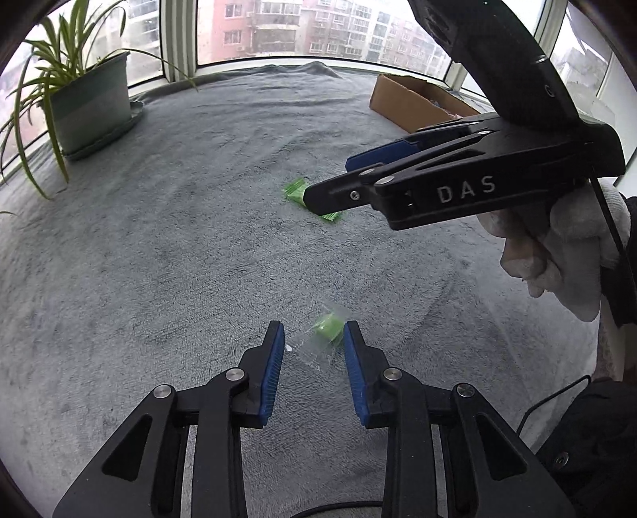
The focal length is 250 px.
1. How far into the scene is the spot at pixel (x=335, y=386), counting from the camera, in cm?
Close to 12.2 centimetres.
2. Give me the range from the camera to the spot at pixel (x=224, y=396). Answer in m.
It's about 0.065 metres away.
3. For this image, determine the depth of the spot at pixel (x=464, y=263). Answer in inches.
Maybe 7.3 inches.
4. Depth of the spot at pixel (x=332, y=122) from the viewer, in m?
About 0.276 metres.
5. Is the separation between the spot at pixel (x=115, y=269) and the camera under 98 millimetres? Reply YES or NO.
NO
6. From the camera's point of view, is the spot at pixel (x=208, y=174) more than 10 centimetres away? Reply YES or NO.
YES
